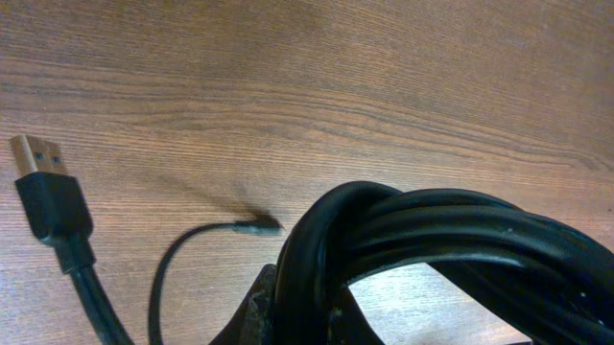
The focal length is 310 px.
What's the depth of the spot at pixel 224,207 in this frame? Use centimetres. 24.8 centimetres.
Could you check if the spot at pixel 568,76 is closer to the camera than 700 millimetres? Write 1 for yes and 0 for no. 1
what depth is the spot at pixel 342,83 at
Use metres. 0.267 metres.
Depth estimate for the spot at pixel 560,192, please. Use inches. 16.2 inches.
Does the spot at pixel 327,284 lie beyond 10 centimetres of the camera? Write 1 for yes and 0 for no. 0
